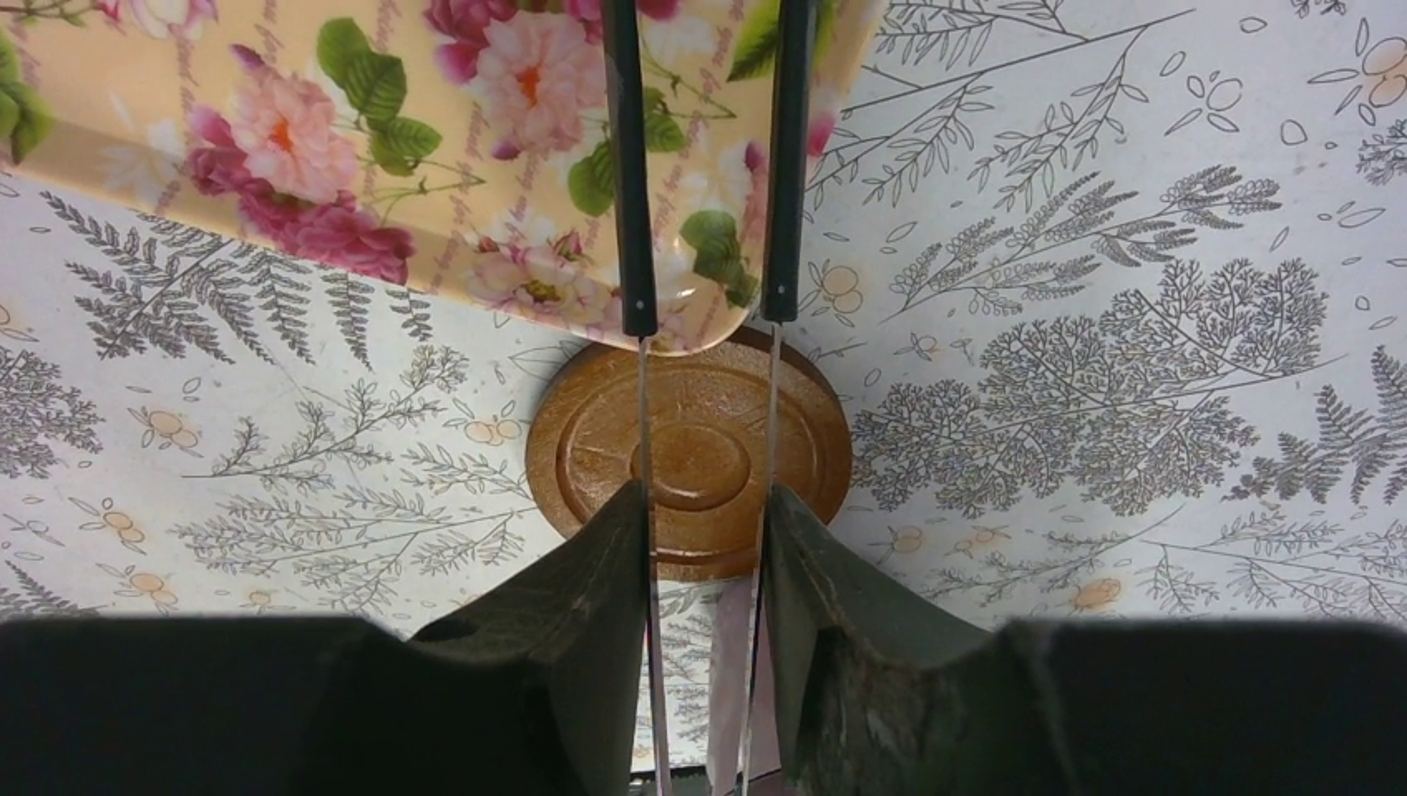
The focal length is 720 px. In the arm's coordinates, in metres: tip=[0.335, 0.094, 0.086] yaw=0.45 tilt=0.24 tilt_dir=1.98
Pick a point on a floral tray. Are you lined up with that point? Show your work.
Floral tray: pixel (369, 133)
Spot straight below the gripper: (706, 334)
Offset right in the picture ≈ -0.084 m
Offset up in the picture ≈ 0.054 m
Picture right, in the arm's axes = (cos(yaw), sin(yaw)) = (cos(0.45), sin(0.45)) = (0.900, 0.435)
Picture up, in the arm's axes = (-sin(yaw), cos(yaw)) = (-0.435, 0.900)
Move = offset right · picture right + offset up · picture up = -0.084 · (0.900, 0.435) + 0.054 · (-0.435, 0.900) = (-0.099, 0.012) m
Target = tip + move = (0.335, 0.094) + (-0.099, 0.012) = (0.236, 0.106) m
Distance to move = √((-0.099)² + 0.012²) = 0.100 m
Lined up (within 0.02 m)? 0.100 ≥ 0.02, so no
